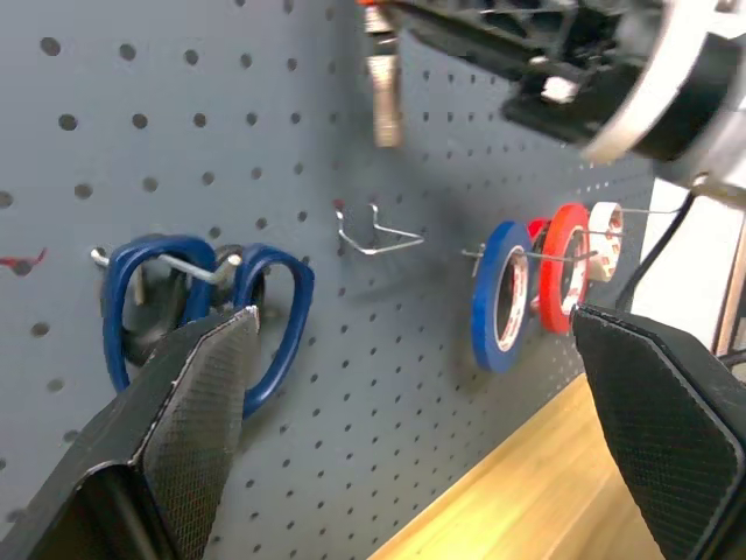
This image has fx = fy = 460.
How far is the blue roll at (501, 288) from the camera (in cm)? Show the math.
Real size ≈ 10.9 cm
Edge pixels: (496, 371), (505, 222)
Size in pixels = √((505 − 496)² + (371 − 222)²) = 149 px
Distance from the camera = focal length × real size / size in pixels = 460 × 10.9 / 149 = 33.7 cm
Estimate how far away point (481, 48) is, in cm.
15.6
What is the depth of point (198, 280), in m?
0.18
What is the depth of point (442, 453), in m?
0.39
